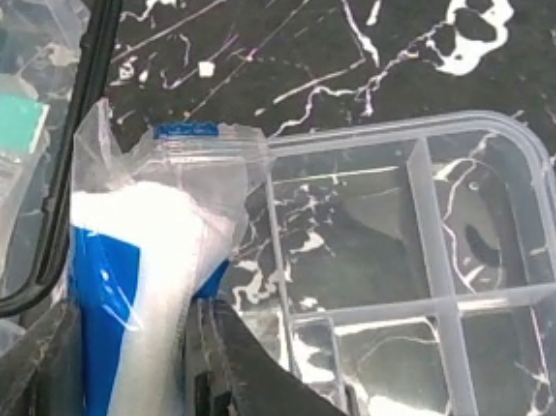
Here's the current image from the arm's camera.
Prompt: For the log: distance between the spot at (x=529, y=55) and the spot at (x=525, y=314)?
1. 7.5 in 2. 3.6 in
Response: 2. 3.6 in

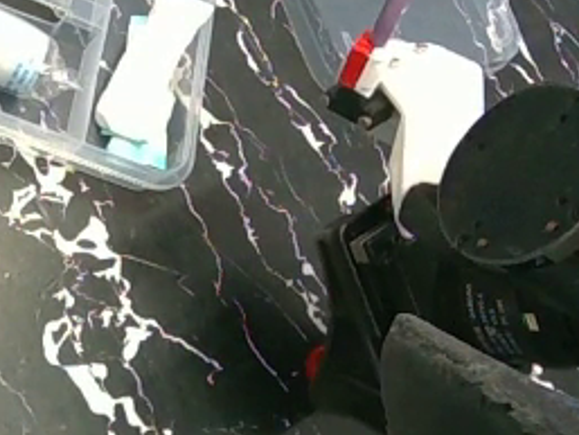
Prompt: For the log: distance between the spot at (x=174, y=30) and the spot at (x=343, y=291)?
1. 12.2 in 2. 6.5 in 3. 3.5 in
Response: 2. 6.5 in

